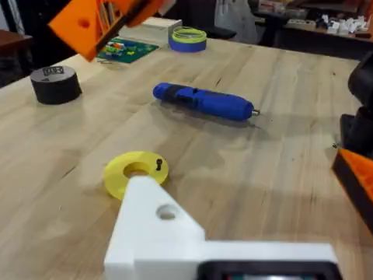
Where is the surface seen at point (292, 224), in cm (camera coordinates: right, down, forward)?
(13.2, 10.5, 34.3)

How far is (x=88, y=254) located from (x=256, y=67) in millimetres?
640

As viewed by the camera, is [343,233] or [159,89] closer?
[343,233]

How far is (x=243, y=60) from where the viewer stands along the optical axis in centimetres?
81.8

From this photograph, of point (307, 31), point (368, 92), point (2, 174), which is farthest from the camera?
point (307, 31)

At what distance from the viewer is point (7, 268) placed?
29.8cm

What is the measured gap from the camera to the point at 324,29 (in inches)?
61.14

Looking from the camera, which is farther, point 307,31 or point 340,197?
point 307,31

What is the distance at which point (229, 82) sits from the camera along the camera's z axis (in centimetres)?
68.8

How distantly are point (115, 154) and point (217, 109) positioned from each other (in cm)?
20.1

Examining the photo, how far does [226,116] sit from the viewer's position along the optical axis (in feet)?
1.731

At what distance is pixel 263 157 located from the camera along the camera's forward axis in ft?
1.479

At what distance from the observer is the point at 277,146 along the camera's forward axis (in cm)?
47.5

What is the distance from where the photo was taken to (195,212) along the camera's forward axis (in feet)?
1.176

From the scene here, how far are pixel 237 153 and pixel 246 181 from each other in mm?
67

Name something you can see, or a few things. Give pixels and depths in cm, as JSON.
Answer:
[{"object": "blue-yellow roll", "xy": [185, 36], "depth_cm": 87.7}, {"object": "small dark screw", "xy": [159, 164], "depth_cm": 40.1}]

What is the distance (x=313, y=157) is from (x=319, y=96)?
24.4 centimetres

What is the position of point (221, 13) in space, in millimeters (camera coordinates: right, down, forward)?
(189, -683, 1531)
